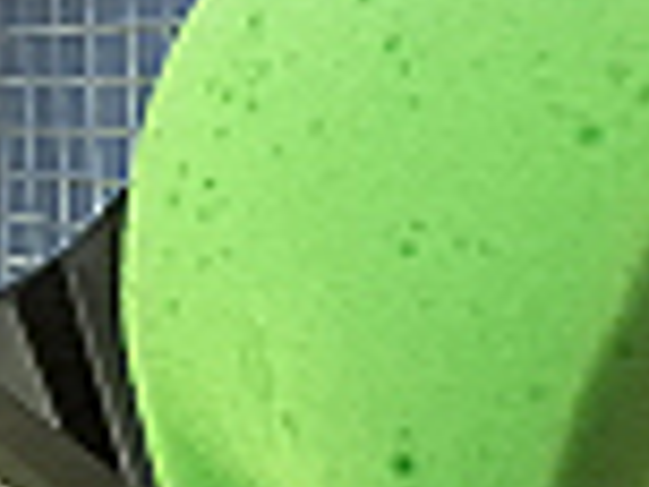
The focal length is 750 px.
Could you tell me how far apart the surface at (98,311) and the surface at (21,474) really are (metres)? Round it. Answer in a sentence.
The distance from the surface at (98,311) to the surface at (21,474) is 0.24 metres.
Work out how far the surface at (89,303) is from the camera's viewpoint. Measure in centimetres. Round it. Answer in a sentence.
Along the camera's viewing axis, the surface at (89,303) is 49 centimetres out.
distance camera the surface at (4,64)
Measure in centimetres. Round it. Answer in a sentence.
Looking through the camera, the surface at (4,64) is about 85 centimetres away.
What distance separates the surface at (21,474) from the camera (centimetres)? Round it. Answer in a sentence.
The depth of the surface at (21,474) is 25 centimetres.
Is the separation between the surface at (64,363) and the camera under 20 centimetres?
No.
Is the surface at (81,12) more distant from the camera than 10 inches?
Yes.
